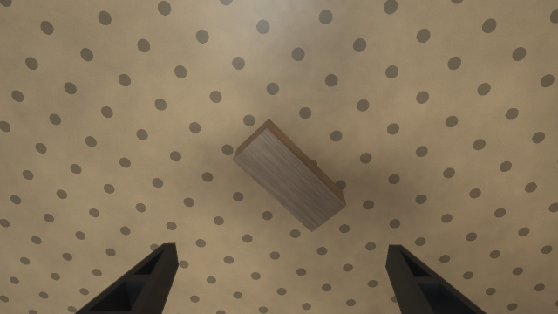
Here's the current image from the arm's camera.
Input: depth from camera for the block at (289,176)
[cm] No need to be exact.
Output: It's roughly 24 centimetres from the lens.
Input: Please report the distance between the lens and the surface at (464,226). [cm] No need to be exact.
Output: Somewhere near 28 centimetres.
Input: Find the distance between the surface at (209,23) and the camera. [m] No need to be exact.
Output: It's 0.23 metres away.
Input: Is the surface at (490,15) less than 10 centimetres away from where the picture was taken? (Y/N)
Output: N
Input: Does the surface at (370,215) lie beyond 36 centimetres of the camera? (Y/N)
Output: N
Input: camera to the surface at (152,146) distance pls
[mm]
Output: It's about 262 millimetres away.
